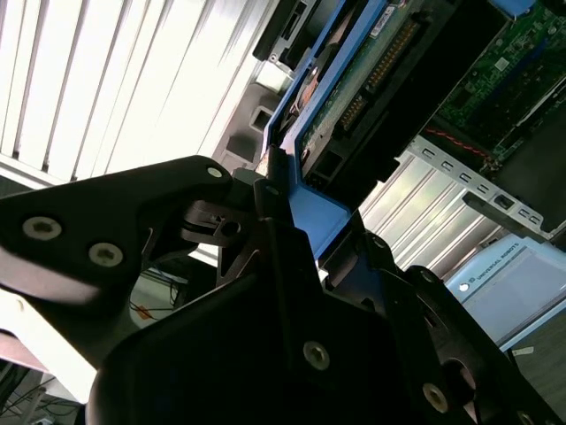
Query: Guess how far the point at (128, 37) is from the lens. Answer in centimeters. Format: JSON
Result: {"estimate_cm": 40.3}
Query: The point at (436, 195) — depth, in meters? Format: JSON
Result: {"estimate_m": 0.512}
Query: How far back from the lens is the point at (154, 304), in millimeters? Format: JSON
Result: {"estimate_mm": 1557}
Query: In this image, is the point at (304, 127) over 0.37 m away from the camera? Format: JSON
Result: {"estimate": false}
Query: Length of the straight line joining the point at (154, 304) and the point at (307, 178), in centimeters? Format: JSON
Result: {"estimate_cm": 159.4}
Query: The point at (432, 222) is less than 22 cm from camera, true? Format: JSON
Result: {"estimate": false}
